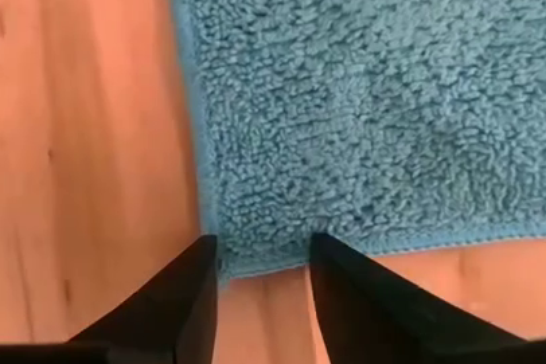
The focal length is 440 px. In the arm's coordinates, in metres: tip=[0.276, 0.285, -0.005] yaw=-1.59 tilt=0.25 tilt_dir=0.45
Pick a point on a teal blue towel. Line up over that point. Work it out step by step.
Teal blue towel: pixel (417, 65)
Where the gripper would land: (267, 253)
Offset right in the image: about 0.033 m
Offset up in the image: about 0.046 m
Image right, in the arm's axes = (cos(yaw), sin(yaw)) = (cos(-1.59), sin(-1.59)) = (-0.019, -1.000)
Image up, in the arm's axes = (-sin(yaw), cos(yaw)) = (1.000, -0.019)
Move = offset right * image right + offset up * image up = 0.033 * (-0.019, -1.000) + 0.046 * (1.000, -0.019) = (0.045, -0.034) m
Target = tip + move = (0.276, 0.285) + (0.045, -0.034) = (0.321, 0.251) m
Distance to move = sqrt(0.045^2 + (-0.034)^2) = 0.056 m
Lined up already (within 0.02 m)? 0.056 >= 0.02, so no
